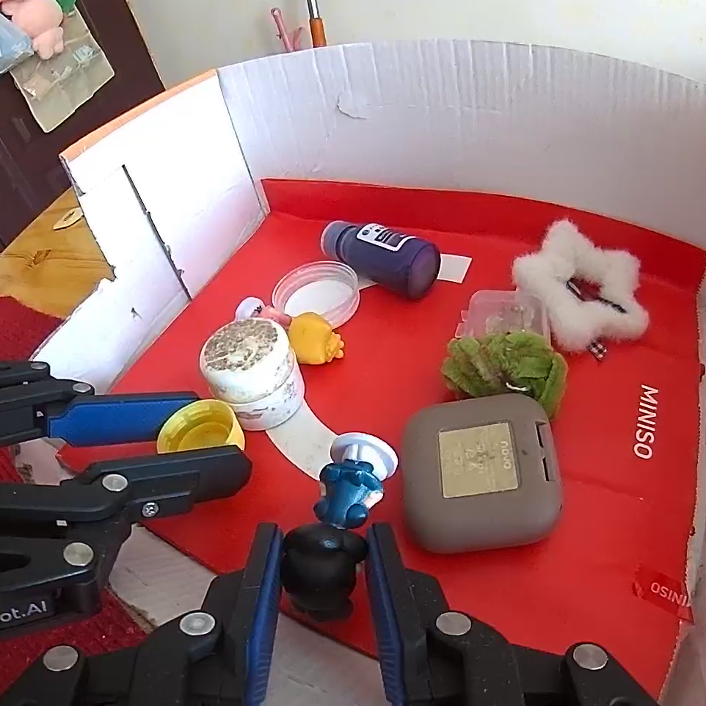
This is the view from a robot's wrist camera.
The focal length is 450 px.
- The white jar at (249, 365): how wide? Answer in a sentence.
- The width across the white jar at (249, 365) works out to 3.3 centimeters.
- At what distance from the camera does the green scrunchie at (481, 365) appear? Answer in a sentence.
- The depth of the green scrunchie at (481, 365) is 14.2 centimeters.
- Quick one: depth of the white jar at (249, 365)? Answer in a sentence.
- Looking through the camera, the white jar at (249, 365) is about 15.6 centimeters away.
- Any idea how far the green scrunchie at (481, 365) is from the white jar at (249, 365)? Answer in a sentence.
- Measured point to point, the green scrunchie at (481, 365) and the white jar at (249, 365) are 7.9 centimeters apart.
